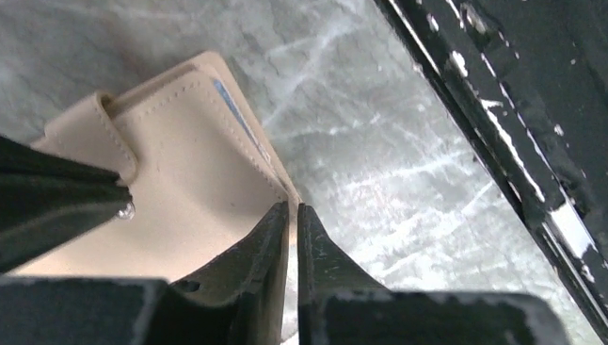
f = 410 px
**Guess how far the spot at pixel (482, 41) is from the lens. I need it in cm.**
14.6 centimetres

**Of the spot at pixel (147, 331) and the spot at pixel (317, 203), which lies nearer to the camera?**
The spot at pixel (147, 331)

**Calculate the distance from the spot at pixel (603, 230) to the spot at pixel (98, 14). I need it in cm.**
22.2 centimetres

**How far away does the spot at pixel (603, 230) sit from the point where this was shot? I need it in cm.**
17.6 centimetres

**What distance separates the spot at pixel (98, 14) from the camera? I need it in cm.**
13.9 centimetres

